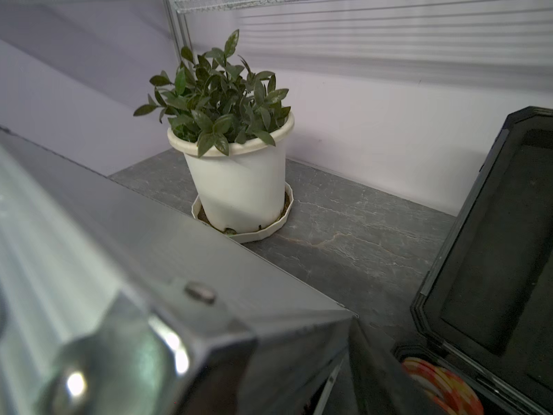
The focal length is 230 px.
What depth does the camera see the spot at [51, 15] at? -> Close to 41.1 centimetres.
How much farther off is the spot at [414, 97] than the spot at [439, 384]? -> Close to 19.2 centimetres.
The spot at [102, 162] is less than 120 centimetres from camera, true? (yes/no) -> yes
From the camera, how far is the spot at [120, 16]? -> The camera is 48.4 centimetres from the spot at [120, 16].
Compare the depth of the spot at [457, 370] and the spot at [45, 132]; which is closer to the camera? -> The spot at [457, 370] is in front.
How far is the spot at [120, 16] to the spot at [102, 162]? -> That's roughly 29.7 centimetres.
